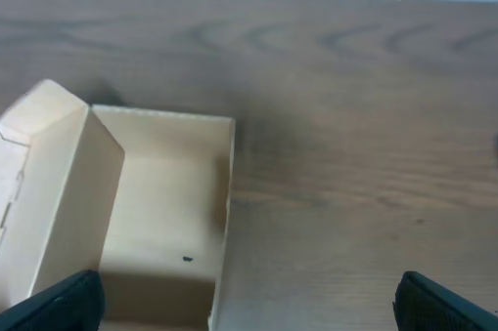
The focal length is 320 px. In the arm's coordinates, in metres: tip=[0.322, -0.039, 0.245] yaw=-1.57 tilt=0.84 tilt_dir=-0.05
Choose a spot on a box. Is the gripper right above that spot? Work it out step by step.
Box: pixel (98, 193)
Where the gripper would land: (230, 300)
Offset right in the image ≈ -0.139 m
Offset up in the image ≈ 0.099 m
Image right, in the arm's axes = (cos(yaw), sin(yaw)) = (cos(-1.57), sin(-1.57)) = (0.001, -1.000)
Image up, in the arm's axes = (-sin(yaw), cos(yaw)) = (1.000, 0.001)
Move = offset right * image right + offset up * image up = -0.139 * (0.001, -1.000) + 0.099 * (1.000, 0.001) = (0.099, 0.139) m
New position = tip + move = (0.322, -0.039) + (0.099, 0.139) = (0.421, 0.100) m
Length of the move = sqrt(0.099^2 + 0.139^2) = 0.171 m
Lined up (within 0.02 m)? 0.171 >= 0.02, so no
